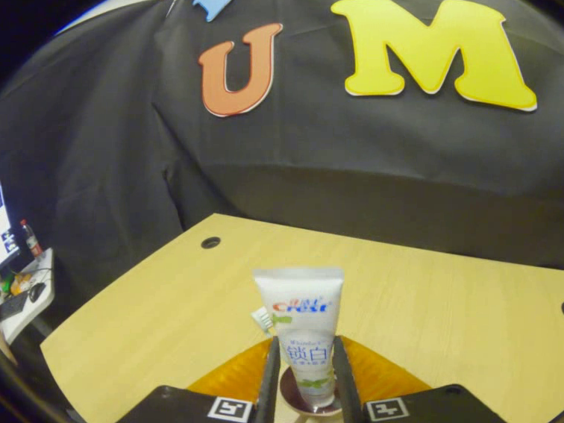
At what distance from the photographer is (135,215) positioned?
75.5cm

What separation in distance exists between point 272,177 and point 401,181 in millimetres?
311

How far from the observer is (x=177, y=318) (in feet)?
1.146

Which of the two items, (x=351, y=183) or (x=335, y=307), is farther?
(x=351, y=183)

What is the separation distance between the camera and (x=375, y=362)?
9.2cm

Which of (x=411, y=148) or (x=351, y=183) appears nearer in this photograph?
(x=411, y=148)

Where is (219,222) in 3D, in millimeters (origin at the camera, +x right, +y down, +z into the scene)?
(-186, 35, 693)

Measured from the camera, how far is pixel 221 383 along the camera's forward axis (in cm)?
7.9

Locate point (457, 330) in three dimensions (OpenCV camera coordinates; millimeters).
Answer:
(249, 189, 231)

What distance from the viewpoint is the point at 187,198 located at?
2.786 feet

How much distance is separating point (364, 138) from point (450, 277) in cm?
34.7

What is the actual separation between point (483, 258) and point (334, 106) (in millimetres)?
483

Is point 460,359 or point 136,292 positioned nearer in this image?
point 460,359

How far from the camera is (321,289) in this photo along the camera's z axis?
0.317ft

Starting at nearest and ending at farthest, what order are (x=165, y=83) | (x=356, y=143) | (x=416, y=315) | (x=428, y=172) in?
1. (x=416, y=315)
2. (x=428, y=172)
3. (x=356, y=143)
4. (x=165, y=83)

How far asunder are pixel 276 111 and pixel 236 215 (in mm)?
371

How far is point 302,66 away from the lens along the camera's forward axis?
0.450 metres

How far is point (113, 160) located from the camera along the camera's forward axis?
0.675 meters

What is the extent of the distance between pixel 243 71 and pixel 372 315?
27.31 inches

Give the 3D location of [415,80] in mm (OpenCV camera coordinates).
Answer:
(229, -284, 325)

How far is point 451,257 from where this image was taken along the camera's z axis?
1.282 ft

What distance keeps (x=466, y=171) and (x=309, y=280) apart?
1.331 feet

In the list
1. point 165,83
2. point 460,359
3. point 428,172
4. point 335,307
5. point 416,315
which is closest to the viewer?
point 335,307
